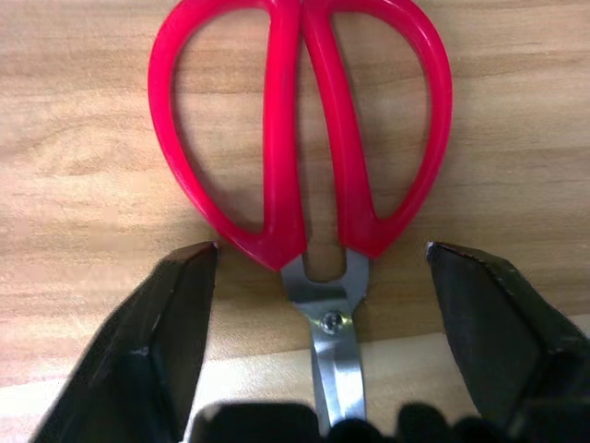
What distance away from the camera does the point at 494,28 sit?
12.0 cm

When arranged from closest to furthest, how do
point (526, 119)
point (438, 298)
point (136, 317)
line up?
point (136, 317)
point (438, 298)
point (526, 119)

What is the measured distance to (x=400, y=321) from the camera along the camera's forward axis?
10.9cm

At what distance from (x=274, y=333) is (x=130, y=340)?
0.051m

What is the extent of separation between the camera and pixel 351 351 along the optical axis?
99 millimetres

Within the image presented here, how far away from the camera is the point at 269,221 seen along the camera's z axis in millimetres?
103

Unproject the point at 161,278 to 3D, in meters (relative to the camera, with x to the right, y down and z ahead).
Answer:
(-0.027, 0.011, 0.075)

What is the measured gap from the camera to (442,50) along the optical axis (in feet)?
0.356

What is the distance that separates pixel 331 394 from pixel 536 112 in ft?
0.366

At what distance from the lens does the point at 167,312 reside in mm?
67

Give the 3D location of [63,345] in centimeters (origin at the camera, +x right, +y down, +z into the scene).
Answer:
(-6.7, 3.5, 10.4)

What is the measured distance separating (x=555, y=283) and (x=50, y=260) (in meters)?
0.157

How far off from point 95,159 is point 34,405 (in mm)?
73

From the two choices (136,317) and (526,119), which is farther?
(526,119)

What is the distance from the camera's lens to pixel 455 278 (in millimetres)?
89

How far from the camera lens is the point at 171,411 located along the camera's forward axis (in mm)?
68

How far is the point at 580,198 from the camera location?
0.395 ft

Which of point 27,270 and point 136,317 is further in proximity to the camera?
point 27,270

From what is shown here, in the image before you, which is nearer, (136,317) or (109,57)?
(136,317)

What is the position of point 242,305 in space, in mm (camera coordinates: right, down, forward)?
(-15, 24, 107)

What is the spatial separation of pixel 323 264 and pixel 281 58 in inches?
2.40

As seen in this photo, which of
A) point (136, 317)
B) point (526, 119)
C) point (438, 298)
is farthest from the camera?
point (526, 119)

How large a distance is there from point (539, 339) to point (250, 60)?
102 mm
